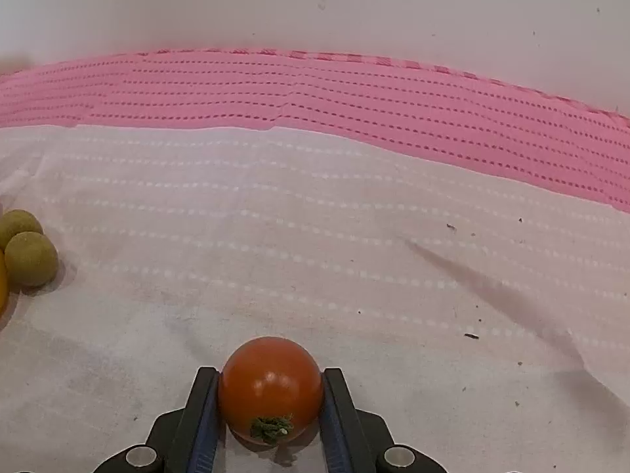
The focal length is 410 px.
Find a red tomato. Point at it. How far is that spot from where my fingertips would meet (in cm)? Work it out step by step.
Where the fingertips would meet: at (270, 386), depth ≈ 12.9 cm
Red tomato: at (270, 389), depth ≈ 10.2 cm
Forward = object depth − fingertip depth = 10.2 − 12.9 = -2.7 cm
Right of the fingertips ≈ 0.0 cm
Down from the fingertips ≈ -0.7 cm
Distance = √(forward² + right² + down²) = √((-2.7)² + 0.0² + (-0.7)²) = 2.8 cm
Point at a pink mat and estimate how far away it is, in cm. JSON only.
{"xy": [332, 106], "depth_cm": 25.4}
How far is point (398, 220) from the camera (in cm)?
18.0
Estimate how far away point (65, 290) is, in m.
0.16
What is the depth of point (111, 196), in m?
0.20
